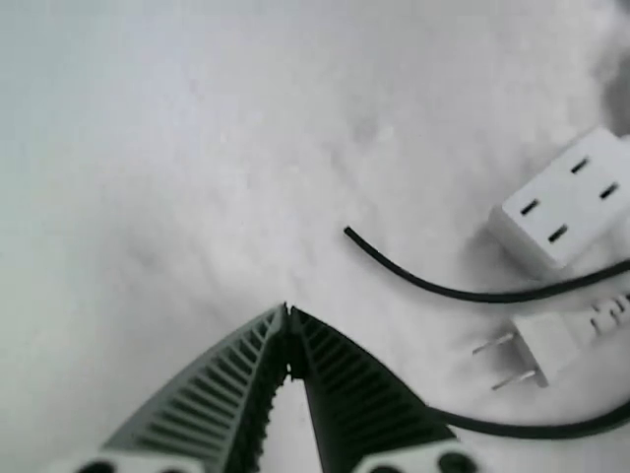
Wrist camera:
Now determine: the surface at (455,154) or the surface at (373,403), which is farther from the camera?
The surface at (455,154)
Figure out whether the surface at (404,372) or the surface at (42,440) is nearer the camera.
The surface at (404,372)
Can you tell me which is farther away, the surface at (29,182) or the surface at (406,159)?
The surface at (29,182)
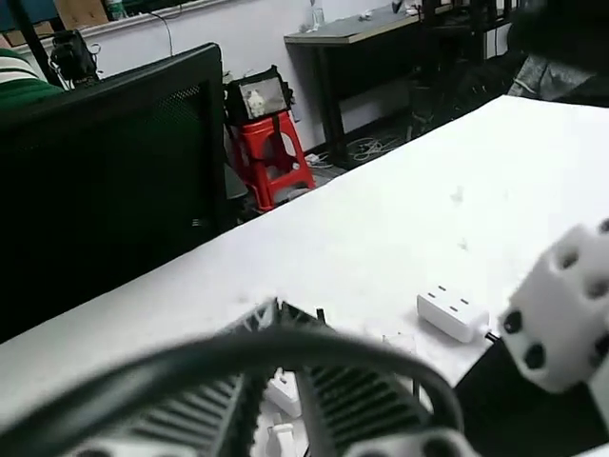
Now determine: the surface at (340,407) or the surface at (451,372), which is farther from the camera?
The surface at (451,372)
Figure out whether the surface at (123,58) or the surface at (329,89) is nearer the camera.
The surface at (123,58)
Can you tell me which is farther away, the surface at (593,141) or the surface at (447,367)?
The surface at (593,141)
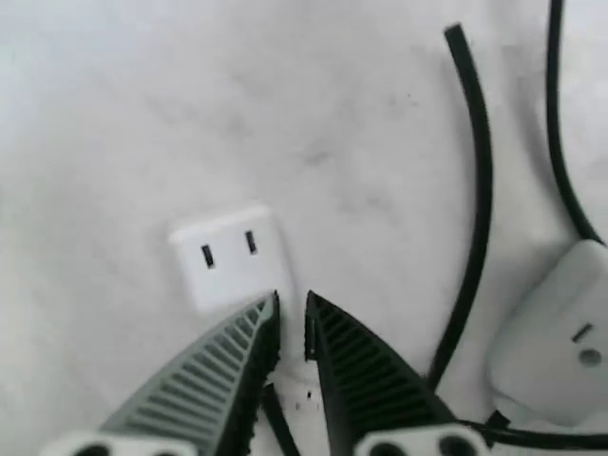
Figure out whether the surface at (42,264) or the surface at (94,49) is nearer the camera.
The surface at (94,49)
